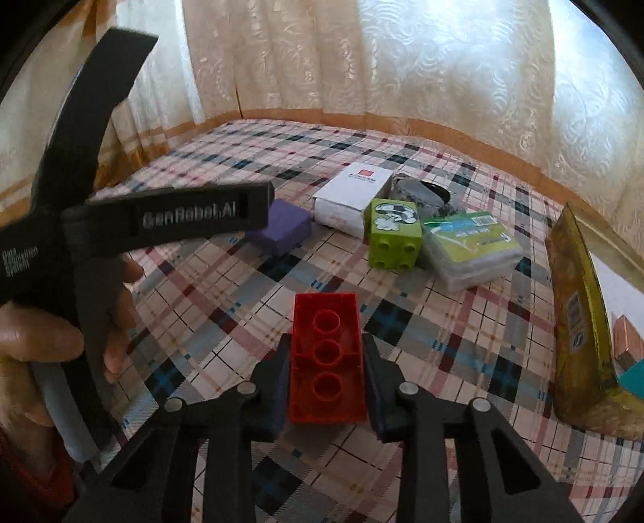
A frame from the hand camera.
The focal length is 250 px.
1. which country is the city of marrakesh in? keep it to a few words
morocco
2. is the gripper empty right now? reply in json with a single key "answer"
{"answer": "no"}
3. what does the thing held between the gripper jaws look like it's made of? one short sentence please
It looks like it's made of shiny, hard plastic.
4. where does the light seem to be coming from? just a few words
from behind the curtains
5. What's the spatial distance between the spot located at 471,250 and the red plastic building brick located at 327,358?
Around 11.1cm
